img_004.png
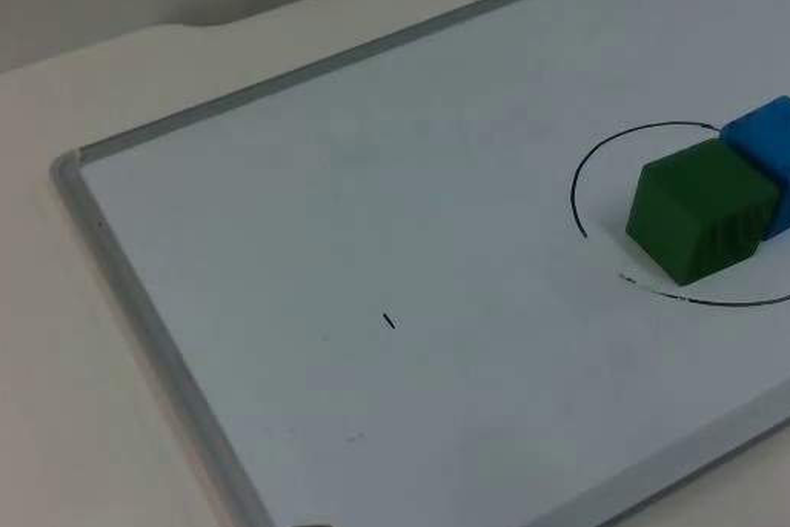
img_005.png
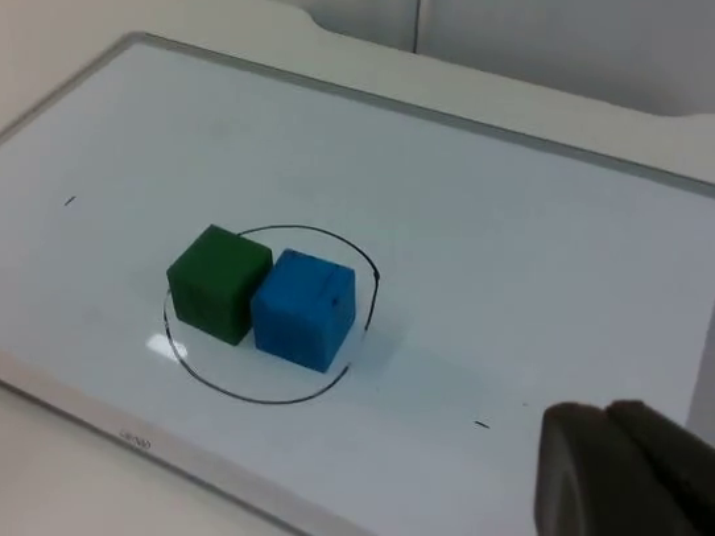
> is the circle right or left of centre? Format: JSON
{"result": "left"}
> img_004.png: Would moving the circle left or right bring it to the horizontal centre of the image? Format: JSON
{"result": "left"}
